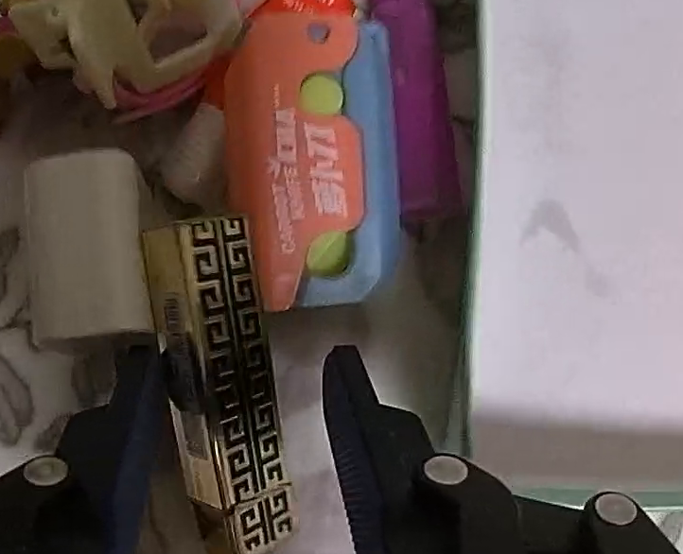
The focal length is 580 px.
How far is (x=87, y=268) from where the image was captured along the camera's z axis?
113mm

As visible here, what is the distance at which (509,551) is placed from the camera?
66 millimetres

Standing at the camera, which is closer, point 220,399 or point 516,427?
point 220,399

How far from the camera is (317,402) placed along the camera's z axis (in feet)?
0.47

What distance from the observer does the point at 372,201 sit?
0.430 ft

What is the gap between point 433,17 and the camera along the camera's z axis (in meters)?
0.16

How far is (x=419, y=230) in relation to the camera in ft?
0.50

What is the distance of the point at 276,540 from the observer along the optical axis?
5.06 inches

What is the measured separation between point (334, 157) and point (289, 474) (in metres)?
0.08

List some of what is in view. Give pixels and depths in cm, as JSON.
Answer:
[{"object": "gold-black patterned box", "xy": [224, 387], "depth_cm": 11.6}]

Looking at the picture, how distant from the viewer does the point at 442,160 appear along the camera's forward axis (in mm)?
151

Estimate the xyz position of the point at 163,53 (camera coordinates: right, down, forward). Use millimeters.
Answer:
(-44, -57, 135)

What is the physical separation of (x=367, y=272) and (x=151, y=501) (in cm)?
8.0

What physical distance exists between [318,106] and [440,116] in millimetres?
43

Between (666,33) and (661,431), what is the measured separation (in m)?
0.13

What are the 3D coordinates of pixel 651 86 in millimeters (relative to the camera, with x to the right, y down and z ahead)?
(102, -57, 161)

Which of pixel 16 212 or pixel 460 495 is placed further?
pixel 16 212

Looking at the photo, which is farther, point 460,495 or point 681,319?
point 681,319
